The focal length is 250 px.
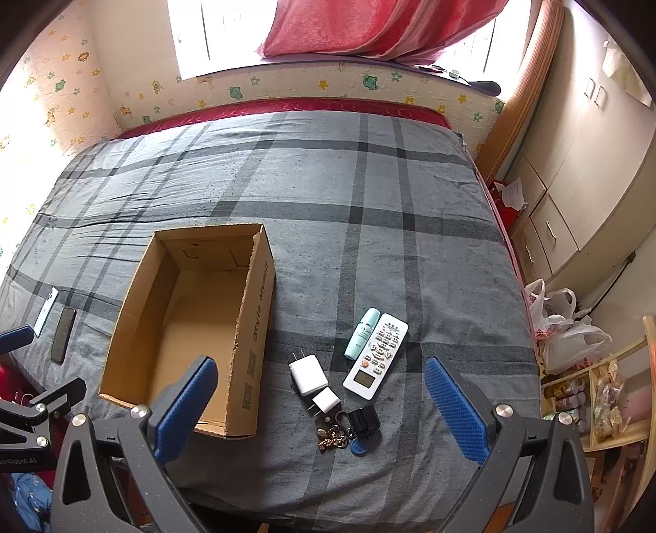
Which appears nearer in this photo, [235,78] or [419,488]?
[419,488]

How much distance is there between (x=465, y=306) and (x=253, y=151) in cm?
70.6

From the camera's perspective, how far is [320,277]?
447 millimetres

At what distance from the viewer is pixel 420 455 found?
0.920 ft

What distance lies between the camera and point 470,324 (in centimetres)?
38.1

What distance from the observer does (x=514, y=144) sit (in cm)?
94.0

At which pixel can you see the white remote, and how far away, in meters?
[376, 356], 0.358 meters

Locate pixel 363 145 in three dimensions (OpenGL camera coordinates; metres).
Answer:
(0.120, 0.415, -0.673)

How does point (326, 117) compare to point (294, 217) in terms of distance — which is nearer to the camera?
point (294, 217)

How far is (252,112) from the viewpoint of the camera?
0.928 meters

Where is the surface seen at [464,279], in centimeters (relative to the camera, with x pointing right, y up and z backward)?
(27.0, 0.8, -43.1)

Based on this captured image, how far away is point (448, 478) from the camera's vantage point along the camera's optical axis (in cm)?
25.3

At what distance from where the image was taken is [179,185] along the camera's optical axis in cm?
62.7

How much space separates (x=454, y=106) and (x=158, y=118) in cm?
174.4

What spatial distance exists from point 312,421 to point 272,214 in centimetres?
41.7

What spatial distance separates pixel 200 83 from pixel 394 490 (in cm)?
174.1

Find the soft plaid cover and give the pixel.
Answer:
[368,197]

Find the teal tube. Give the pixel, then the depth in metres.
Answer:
(363, 332), 0.373 metres

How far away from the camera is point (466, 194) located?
55.6cm
